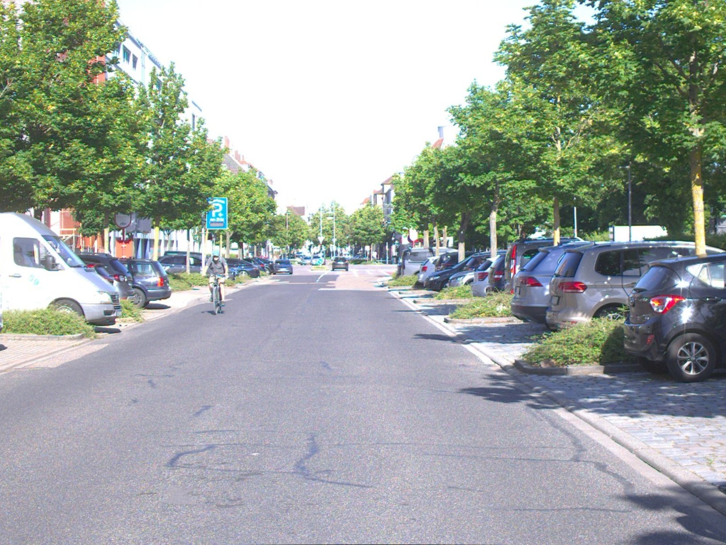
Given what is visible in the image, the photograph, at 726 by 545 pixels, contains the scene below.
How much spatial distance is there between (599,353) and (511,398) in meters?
3.84

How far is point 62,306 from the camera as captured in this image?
30.2 metres

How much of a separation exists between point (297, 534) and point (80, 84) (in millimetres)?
28459

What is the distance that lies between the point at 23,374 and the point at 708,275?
904cm

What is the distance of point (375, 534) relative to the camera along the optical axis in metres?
8.58

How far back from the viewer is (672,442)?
12637 mm

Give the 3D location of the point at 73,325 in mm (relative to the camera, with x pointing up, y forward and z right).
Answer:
(-1006, 29515, -5489)

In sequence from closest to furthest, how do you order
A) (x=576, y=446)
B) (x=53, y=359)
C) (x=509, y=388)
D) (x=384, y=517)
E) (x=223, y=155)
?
(x=384, y=517) → (x=576, y=446) → (x=509, y=388) → (x=53, y=359) → (x=223, y=155)

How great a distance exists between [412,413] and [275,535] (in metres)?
6.33

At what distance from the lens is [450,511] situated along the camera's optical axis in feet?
30.5

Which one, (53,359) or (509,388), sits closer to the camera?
(509,388)

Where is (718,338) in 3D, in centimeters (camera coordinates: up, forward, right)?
(-77, 1812, 414)

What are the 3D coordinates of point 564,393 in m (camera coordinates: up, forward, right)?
(-1.33, 17.20, 2.23)

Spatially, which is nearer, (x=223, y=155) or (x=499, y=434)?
(x=499, y=434)

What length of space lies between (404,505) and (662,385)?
8962 mm

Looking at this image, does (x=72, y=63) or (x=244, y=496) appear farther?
(x=72, y=63)

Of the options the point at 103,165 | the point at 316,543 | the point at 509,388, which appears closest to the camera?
the point at 316,543

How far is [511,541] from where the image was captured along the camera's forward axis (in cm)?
843

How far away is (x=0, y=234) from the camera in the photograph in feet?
103

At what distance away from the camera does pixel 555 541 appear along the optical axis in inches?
335

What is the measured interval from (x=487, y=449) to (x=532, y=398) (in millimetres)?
4393

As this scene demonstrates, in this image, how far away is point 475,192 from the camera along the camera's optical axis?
4979cm

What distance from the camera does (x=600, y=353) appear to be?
20.3 meters
